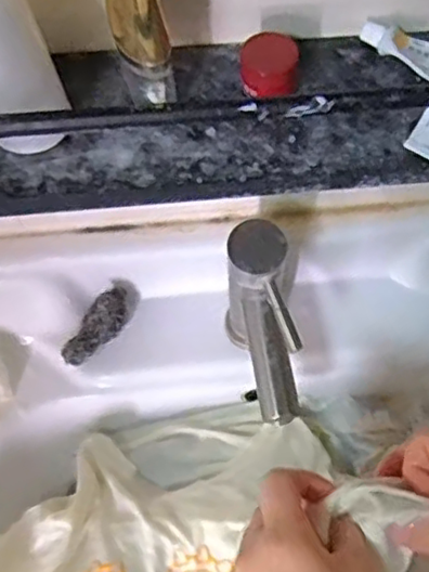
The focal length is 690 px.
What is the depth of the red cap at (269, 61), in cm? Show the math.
Opposite edges: (269, 31), (269, 98)
True size ≈ 3.7 cm
Apparent size = 98 − 31 = 67 px
Distance = focal length × true size ÷ apparent size = 690 × 3.7 ÷ 67 = 38.1 cm
